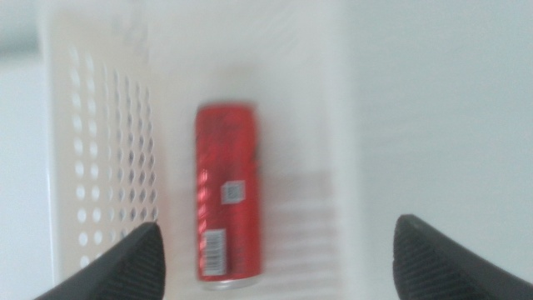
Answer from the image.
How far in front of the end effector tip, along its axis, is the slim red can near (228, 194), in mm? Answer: That'd be 139 mm.
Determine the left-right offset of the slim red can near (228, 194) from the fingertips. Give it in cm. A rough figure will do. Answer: Just about 3 cm left.
